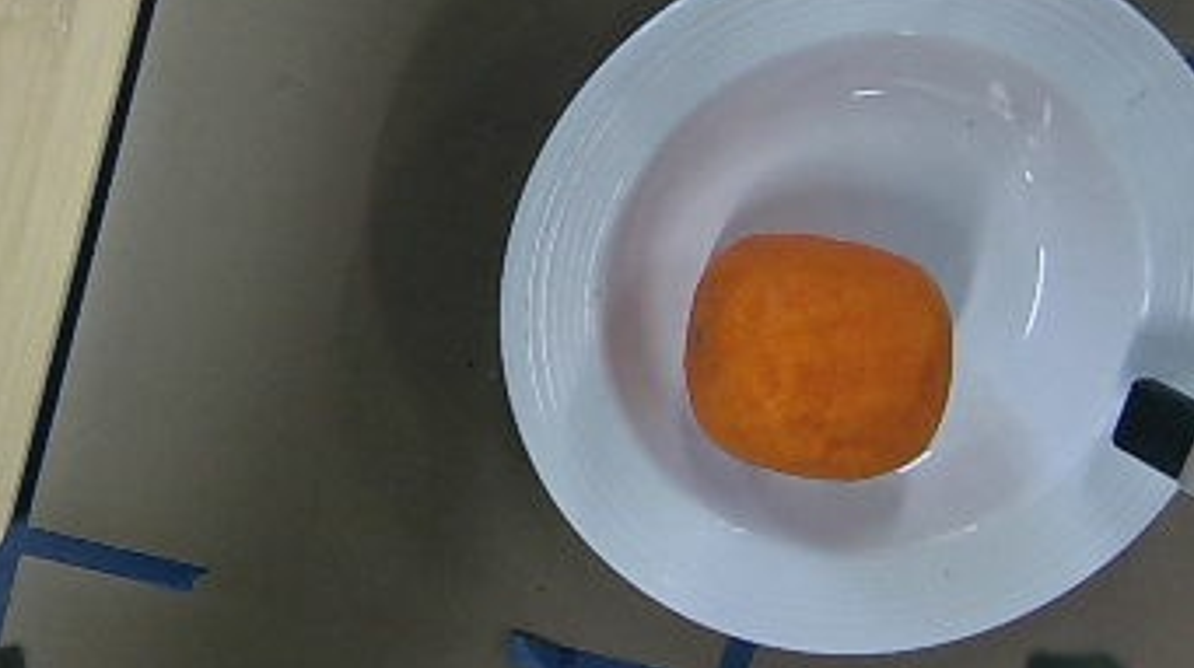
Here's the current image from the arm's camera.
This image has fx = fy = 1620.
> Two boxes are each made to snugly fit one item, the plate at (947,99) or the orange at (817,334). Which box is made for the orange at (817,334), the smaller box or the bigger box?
The smaller box.
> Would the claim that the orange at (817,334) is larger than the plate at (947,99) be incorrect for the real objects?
Yes.
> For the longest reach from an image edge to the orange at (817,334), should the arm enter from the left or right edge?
Left.
